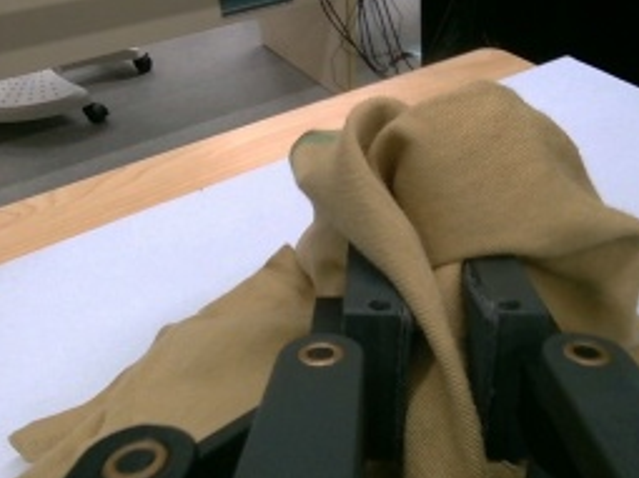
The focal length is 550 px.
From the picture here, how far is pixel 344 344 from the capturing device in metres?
0.076

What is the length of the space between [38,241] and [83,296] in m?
0.096

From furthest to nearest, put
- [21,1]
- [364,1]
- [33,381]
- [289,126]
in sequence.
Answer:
[364,1] > [21,1] > [289,126] > [33,381]

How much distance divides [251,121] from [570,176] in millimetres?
1645

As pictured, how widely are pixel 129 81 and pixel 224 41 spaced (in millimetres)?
432

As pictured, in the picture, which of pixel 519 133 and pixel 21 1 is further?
pixel 21 1

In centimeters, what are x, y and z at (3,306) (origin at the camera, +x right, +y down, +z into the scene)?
(-18.0, 3.9, 32.7)

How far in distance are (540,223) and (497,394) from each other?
1.25 inches

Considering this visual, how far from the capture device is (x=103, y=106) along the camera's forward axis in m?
1.731

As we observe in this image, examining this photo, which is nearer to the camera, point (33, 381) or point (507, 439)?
point (507, 439)

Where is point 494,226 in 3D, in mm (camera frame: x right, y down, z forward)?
(31, -2, 95)

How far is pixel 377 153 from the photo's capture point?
4.20 inches

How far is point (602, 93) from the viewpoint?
48.0 cm

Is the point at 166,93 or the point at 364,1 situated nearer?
the point at 364,1

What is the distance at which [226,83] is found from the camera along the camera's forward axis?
189.2 centimetres

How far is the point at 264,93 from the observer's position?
5.965 ft

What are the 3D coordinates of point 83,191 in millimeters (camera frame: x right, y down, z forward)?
(-182, -37, 441)

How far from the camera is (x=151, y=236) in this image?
1.199 ft

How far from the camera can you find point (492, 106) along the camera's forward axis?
103 mm

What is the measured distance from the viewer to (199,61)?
6.693 feet

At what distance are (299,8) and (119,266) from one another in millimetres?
1589

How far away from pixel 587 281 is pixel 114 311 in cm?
27.7

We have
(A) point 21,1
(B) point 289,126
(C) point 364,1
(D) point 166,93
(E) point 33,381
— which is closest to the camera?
(E) point 33,381
